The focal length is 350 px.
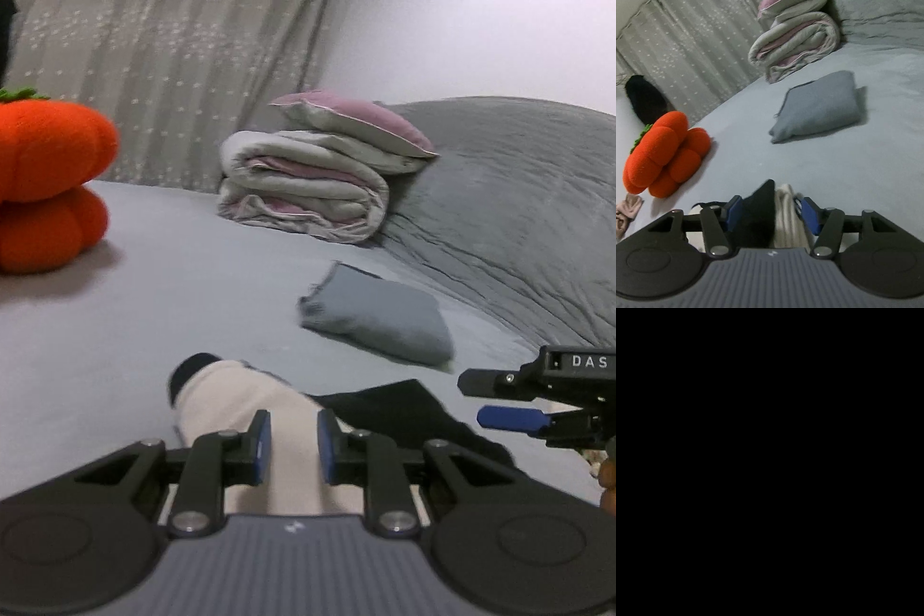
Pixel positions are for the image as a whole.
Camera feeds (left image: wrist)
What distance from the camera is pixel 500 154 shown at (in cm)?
83.6

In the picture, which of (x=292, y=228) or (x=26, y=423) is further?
(x=292, y=228)

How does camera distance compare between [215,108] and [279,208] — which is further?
[215,108]

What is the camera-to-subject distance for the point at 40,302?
11.87 inches

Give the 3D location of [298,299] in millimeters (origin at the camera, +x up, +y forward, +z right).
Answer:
(11, 516, -14)

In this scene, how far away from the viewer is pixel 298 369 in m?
0.344

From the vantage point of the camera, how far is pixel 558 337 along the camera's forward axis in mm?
594

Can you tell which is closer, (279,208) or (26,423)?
(26,423)

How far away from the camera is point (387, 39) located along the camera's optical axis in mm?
1545

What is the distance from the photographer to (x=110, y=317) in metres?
0.323

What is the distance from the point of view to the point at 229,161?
909mm

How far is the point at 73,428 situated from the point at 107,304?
0.193 metres

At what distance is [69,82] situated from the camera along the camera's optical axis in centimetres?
151.5

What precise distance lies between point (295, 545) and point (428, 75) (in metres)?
1.714

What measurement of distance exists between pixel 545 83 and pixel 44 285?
132.5cm

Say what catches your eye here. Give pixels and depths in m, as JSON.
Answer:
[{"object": "pink pillow", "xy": [355, 124], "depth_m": 0.938}, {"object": "folded grey-blue garment", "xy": [378, 322], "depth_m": 0.427}, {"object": "curtain", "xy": [164, 71], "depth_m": 1.757}, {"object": "grey bed sheet", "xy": [61, 379], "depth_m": 0.219}, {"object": "rumpled grey duvet", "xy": [534, 214], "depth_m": 0.715}, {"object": "folded quilt", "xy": [302, 190], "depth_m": 0.977}]

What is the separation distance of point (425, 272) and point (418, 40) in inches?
51.82

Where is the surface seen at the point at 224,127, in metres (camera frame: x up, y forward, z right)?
(1.195, 2.076, -0.531)
